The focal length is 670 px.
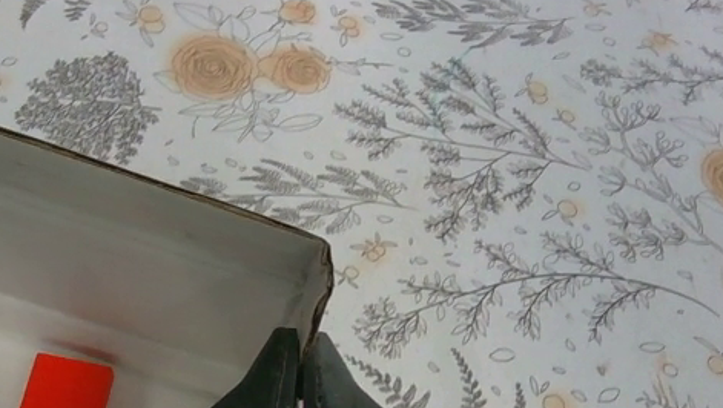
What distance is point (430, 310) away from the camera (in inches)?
10.68

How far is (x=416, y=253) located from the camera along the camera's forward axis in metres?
0.28

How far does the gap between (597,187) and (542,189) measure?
0.093ft

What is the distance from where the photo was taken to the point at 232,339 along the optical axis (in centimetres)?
18.6

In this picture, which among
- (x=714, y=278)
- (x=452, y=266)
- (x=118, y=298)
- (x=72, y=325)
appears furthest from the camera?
(x=714, y=278)

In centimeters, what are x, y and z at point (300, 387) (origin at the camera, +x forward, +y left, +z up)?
(11.0, 1.1, -3.1)

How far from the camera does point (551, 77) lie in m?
0.35

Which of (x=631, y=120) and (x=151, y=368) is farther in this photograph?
(x=631, y=120)

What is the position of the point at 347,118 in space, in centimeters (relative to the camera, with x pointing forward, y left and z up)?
(31.4, 0.7, 3.9)

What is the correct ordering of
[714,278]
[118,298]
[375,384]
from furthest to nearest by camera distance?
[714,278] → [375,384] → [118,298]

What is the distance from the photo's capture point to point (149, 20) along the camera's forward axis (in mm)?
322

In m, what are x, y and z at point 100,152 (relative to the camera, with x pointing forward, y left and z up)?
(0.278, 0.112, 0.022)

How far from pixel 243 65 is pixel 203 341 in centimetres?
16.3

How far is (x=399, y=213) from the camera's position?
0.29 metres

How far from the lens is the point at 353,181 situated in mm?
296

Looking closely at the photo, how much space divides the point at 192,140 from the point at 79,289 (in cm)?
11.7

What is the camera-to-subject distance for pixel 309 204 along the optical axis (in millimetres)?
286

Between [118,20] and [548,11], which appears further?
[548,11]

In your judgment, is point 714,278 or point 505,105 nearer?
point 714,278

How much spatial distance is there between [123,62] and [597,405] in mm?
254

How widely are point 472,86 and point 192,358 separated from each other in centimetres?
20.0

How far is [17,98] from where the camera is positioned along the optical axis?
11.17 inches

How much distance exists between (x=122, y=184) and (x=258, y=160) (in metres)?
0.16
